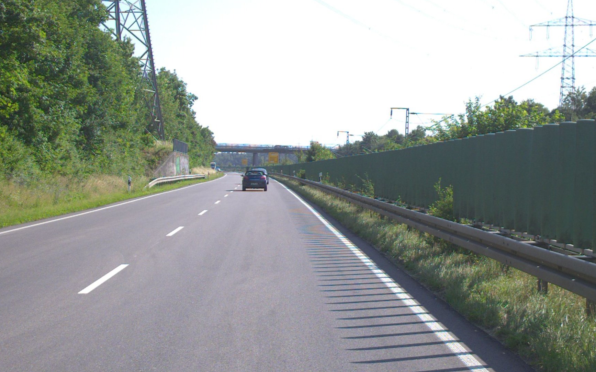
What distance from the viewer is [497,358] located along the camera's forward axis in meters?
9.58

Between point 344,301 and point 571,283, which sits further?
point 344,301

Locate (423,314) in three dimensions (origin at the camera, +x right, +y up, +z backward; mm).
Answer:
(1322, -1346, -12442)

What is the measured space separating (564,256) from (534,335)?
2278 mm

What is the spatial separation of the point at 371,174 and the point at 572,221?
25691mm

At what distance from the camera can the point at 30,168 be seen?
47762 mm

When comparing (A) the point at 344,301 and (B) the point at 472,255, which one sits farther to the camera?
(B) the point at 472,255

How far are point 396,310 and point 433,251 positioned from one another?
24.5ft

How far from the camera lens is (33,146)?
49699 mm

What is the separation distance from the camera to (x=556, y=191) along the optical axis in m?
12.3

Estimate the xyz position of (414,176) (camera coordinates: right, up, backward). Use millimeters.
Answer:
(2529, 208, -25652)

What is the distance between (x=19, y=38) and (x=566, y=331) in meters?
32.1

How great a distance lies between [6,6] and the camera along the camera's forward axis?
38355mm

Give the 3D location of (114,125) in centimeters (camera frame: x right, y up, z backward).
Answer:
(-1059, 349, -6799)

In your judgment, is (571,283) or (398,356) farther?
(571,283)

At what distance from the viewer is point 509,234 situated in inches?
578

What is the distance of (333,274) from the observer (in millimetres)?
17040

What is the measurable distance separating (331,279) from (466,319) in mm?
4261

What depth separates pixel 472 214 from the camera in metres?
17.6

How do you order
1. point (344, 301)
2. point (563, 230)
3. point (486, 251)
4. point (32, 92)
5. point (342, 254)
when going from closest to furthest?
point (563, 230) < point (344, 301) < point (486, 251) < point (342, 254) < point (32, 92)

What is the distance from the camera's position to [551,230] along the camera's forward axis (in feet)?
41.1

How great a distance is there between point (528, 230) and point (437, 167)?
8158mm

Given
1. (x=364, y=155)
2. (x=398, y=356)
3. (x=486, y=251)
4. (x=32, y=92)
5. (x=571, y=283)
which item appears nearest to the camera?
(x=398, y=356)
